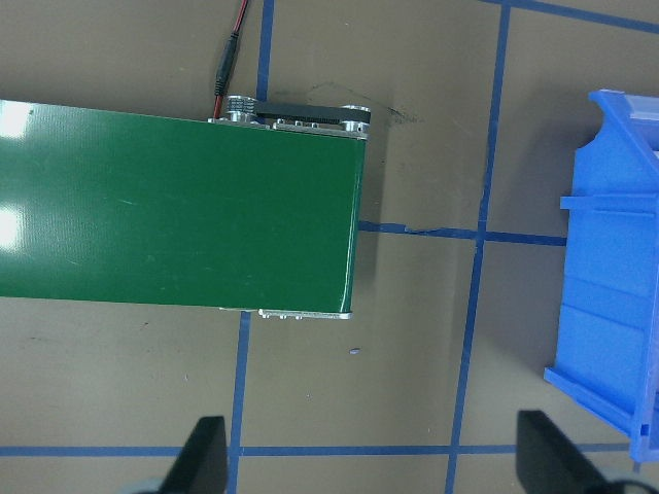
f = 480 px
lateral correction for the blue bin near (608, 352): right 0.25 metres
forward reach from the jaw tips to the blue bin: 0.29 metres
